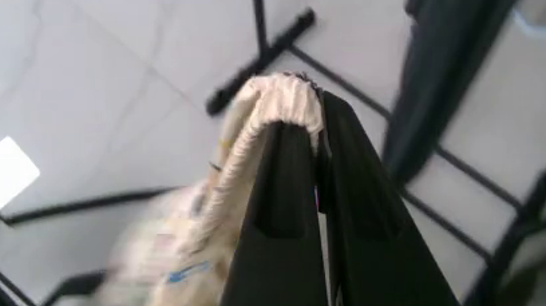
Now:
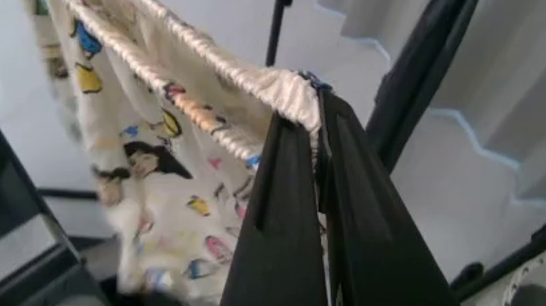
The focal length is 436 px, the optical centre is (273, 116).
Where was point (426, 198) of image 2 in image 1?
[476, 103]
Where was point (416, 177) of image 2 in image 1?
hidden
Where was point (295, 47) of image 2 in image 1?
out of view
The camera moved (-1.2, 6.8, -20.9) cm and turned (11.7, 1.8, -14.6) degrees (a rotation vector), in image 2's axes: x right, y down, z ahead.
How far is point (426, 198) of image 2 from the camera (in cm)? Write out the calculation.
Match in image 1: (476, 103)
Lens distortion: small
With the camera's turn undone = (476, 103) rotated by (-11.7, -1.8, 14.6) degrees = (450, 242)
Disparity in y = 242 − 198 = 44 px
Pixels from centre = 242 − 116 = 126 px
Depth = (focal length × move down − pixels from centre × move ahead) ÷ disparity = (436 × 6.8 − 126 × (-20.9)) ÷ 44 = (2964.8 − (-2633.4)) ÷ 44 = 5598.2 ÷ 44 = 127.2 cm
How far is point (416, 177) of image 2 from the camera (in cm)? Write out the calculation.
Match in image 1: hidden, so can't triangulate
Depth by eye ≈ 130.7 cm
